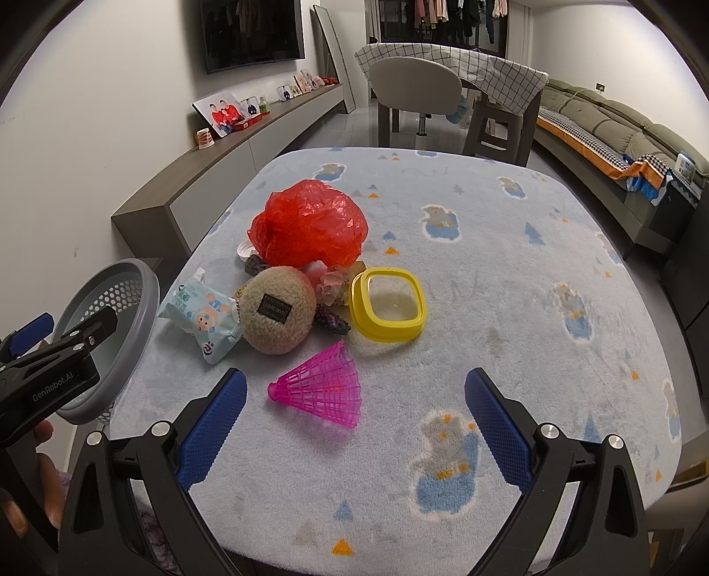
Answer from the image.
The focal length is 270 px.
Along the camera's viewing axis, the spot at pixel 319,465 is 6.9in out.
Subtracting the depth of the spot at pixel 345,287 from that of the spot at pixel 413,203 gives 5.2in.
Along the camera's viewing axis, the spot at pixel 205,136 is 33.8in out.
